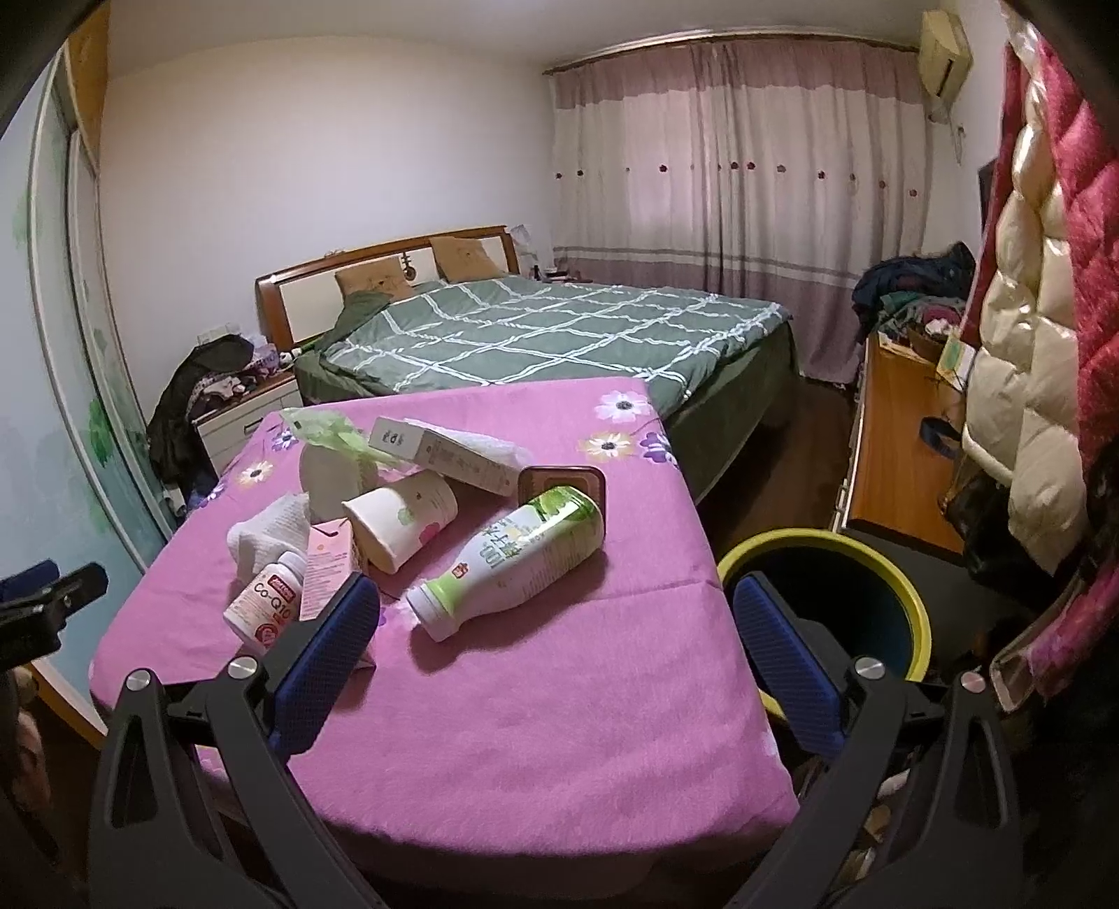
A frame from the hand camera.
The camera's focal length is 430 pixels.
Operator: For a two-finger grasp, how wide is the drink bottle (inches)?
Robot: 2.3 inches.
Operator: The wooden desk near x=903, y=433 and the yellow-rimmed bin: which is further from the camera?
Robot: The wooden desk.
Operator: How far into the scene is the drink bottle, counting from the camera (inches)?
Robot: 11.1 inches.
